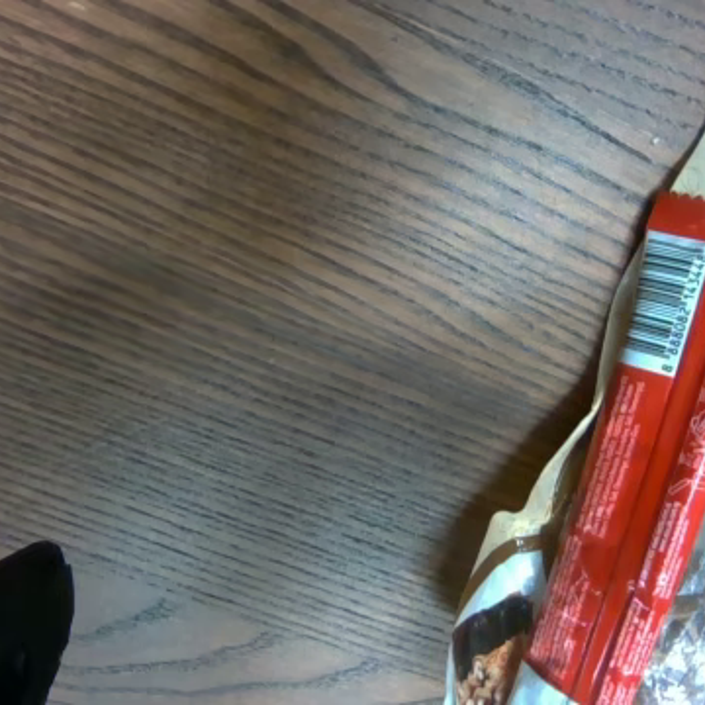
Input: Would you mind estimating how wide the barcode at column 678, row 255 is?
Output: 1.3 centimetres
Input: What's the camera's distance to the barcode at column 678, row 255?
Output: 14.9 centimetres
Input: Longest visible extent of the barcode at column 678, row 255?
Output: 3.2 centimetres
